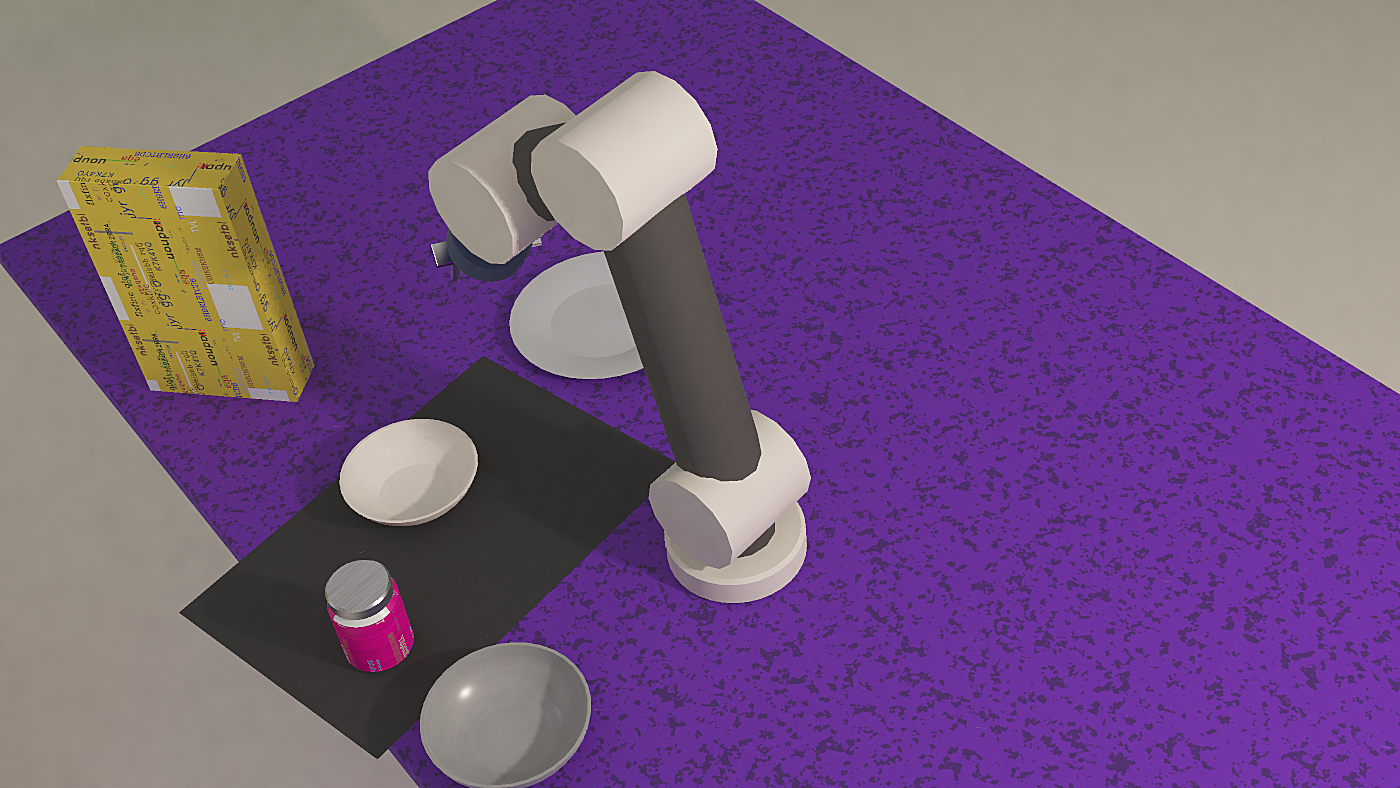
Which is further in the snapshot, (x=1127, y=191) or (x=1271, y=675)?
(x=1127, y=191)

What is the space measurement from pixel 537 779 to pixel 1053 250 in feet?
2.799

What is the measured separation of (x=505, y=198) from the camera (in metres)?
1.424

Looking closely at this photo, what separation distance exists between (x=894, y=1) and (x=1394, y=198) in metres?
1.166

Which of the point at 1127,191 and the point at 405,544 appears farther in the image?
the point at 1127,191

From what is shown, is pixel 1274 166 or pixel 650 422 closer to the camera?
pixel 650 422

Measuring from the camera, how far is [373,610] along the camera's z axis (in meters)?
1.550

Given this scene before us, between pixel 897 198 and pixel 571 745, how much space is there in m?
0.808

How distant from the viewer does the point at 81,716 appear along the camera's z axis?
2.685 meters

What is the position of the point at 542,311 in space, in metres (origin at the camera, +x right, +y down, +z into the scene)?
(-0.174, -0.091, 1.924)

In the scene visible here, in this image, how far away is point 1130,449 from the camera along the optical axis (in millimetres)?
1718

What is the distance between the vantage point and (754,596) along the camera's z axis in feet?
5.317

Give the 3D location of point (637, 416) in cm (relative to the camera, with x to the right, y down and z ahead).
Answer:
(-6.5, 2.3, 181.0)

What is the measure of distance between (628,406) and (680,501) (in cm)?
27.2

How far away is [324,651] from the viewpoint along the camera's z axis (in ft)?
5.356

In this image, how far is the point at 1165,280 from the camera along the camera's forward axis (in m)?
1.882

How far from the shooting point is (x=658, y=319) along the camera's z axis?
1450mm
